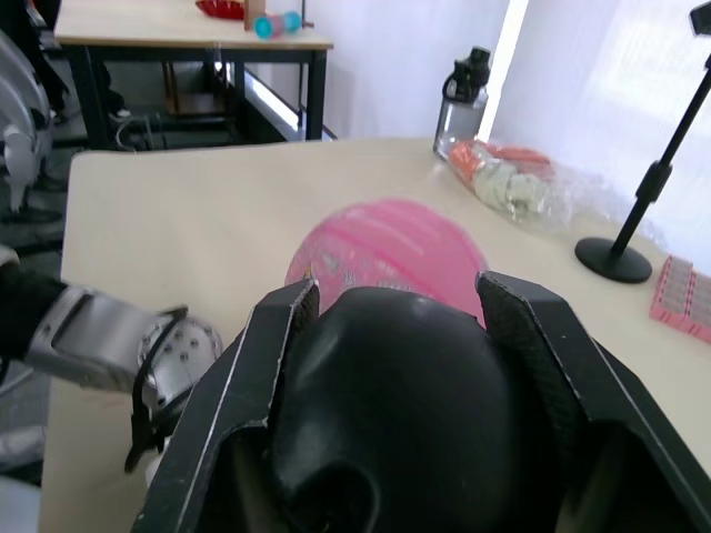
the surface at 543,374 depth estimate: 6 cm.
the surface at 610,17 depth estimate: 75 cm.
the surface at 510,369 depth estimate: 7 cm.
